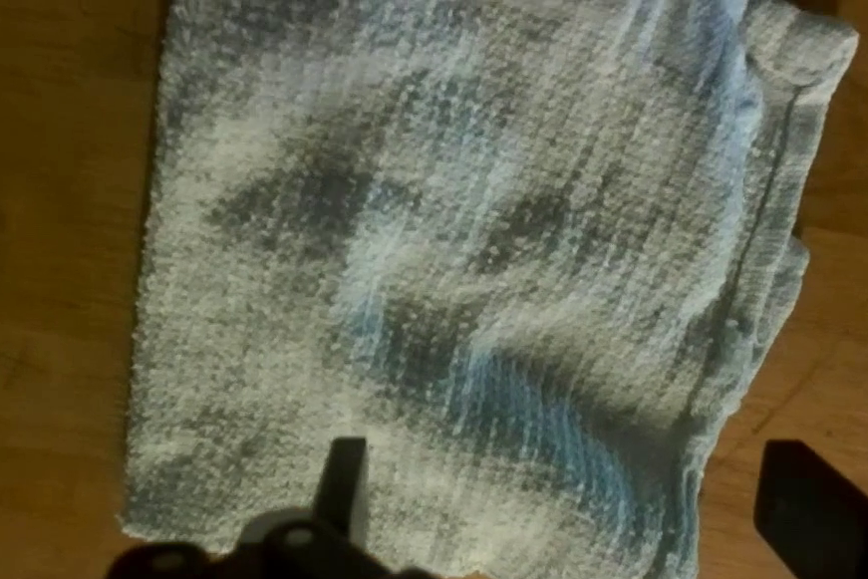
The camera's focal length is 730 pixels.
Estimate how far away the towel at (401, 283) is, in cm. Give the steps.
True size ≈ 18.5 cm
Edge pixels: (143, 257), (783, 322)
Size in pixels = √((783 − 143)² + (322 − 257)²) = 643 px
Depth = focal length × true size ÷ size in pixels = 730 × 18.5 ÷ 643 = 21.0 cm
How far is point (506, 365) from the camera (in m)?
0.214
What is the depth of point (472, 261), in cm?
20.3
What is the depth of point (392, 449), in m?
0.217
